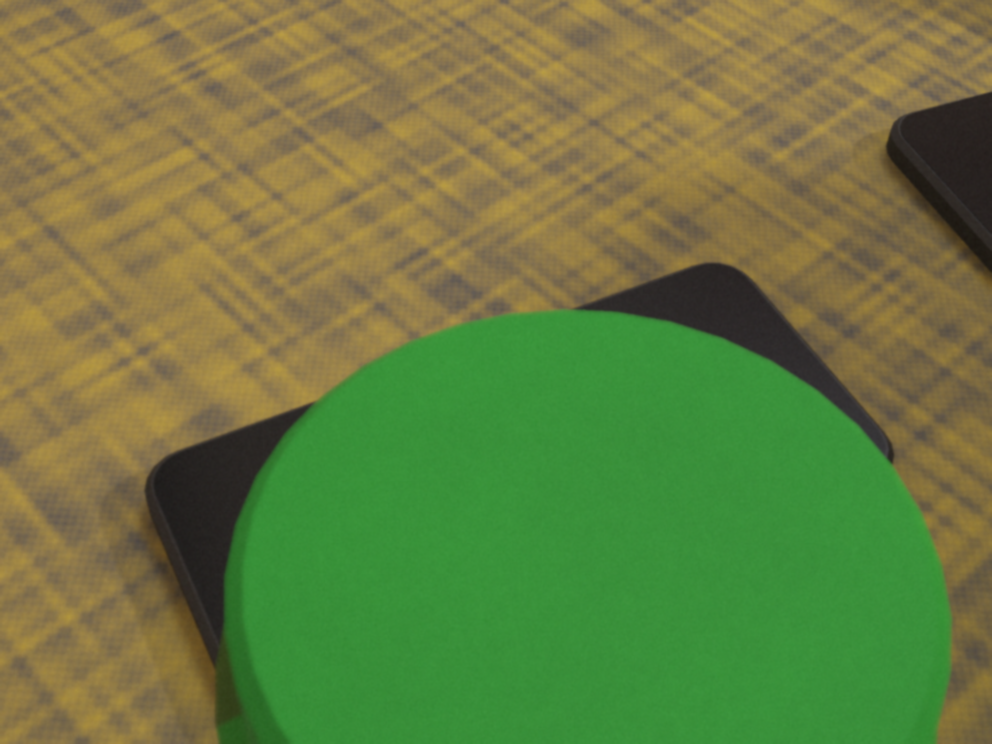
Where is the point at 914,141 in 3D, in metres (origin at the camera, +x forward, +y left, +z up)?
(0.353, -0.105, 0.058)

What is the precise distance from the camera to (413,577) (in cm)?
14.2

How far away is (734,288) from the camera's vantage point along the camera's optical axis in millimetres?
317

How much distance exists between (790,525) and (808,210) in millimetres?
213

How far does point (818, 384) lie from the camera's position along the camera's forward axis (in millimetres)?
299

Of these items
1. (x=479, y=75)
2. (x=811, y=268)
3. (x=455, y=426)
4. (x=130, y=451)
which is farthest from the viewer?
(x=479, y=75)

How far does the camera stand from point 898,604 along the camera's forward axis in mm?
141

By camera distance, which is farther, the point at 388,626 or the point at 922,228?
the point at 922,228

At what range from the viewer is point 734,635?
0.453 feet

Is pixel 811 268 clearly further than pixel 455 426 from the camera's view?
Yes

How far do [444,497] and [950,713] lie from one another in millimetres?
150

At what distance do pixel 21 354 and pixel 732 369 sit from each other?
0.654 feet

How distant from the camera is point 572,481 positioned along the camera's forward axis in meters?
0.150

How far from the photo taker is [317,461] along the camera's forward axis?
0.495 feet

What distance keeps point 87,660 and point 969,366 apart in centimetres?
19.7

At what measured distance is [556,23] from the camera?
1.299ft

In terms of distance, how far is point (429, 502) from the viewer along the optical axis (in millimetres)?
148

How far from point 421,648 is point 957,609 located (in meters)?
0.168

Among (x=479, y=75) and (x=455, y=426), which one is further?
(x=479, y=75)

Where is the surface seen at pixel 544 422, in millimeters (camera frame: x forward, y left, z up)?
(155, -5, -6)

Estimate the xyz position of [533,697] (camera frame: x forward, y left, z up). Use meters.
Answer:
(0.133, -0.004, -0.031)

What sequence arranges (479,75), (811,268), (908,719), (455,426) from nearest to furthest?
(908,719) < (455,426) < (811,268) < (479,75)

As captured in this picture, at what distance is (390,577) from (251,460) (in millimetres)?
146
